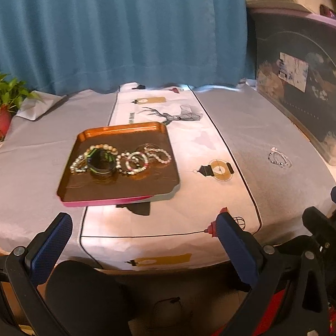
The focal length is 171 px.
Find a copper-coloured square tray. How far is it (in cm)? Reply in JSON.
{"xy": [78, 189], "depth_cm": 34.7}
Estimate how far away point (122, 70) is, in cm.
69.0
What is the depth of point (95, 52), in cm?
58.6
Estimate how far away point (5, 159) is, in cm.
46.6
